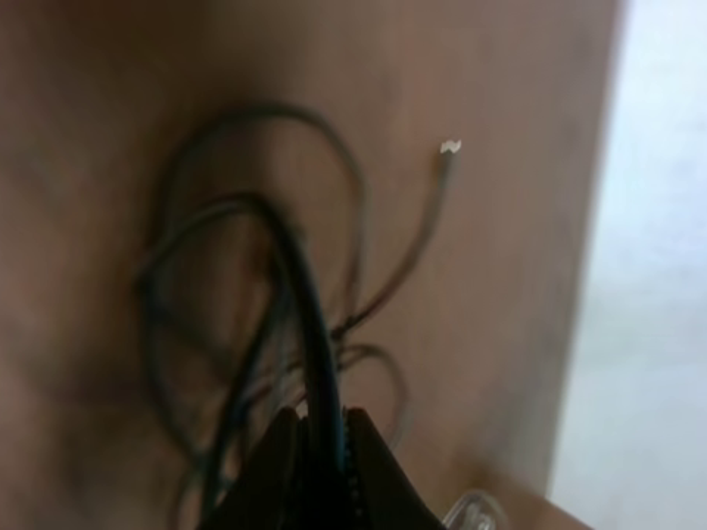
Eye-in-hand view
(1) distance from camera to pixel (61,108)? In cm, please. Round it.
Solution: around 16 centimetres
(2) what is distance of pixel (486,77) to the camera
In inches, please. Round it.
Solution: around 14 inches
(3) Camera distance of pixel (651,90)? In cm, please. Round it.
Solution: around 51 centimetres
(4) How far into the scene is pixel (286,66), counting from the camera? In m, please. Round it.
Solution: around 0.22 metres
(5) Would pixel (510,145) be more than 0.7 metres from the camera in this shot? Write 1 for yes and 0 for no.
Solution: 0
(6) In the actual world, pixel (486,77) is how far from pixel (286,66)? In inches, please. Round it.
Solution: around 7 inches
